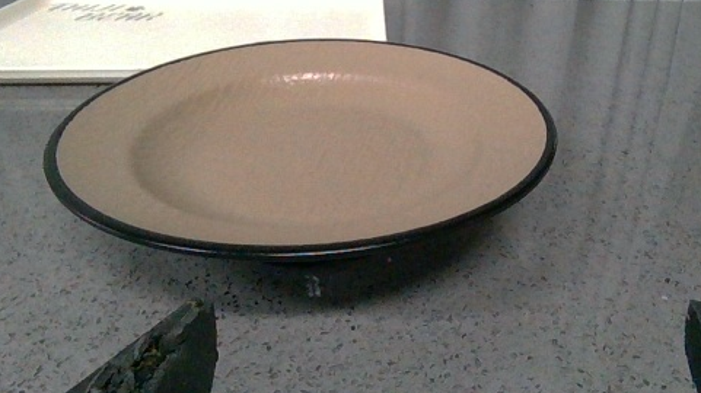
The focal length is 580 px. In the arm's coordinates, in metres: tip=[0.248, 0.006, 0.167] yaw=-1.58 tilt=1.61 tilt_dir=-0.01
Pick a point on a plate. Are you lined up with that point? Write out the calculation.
Plate: pixel (298, 150)
Where the gripper would land if it went straight down: below the picture
Error right in the picture ~ -0.058 m
Error up in the picture ~ 0.191 m
Picture right, in the arm's axes = (cos(yaw), sin(yaw)) = (cos(-1.58), sin(-1.58)) = (-0.009, -1.000)
Picture up, in the arm's axes = (-sin(yaw), cos(yaw)) = (1.000, -0.009)
Move = error right * picture right + error up * picture up = -0.058 * (-0.009, -1.000) + 0.191 * (1.000, -0.009) = (0.192, 0.056) m
Target = tip + move = (0.248, 0.006) + (0.192, 0.056) = (0.440, 0.062) m
Length of the move = sqrt(0.192**2 + 0.056**2) = 0.200 m
Lined up (within 0.02 m)? 0.200 >= 0.02, so no
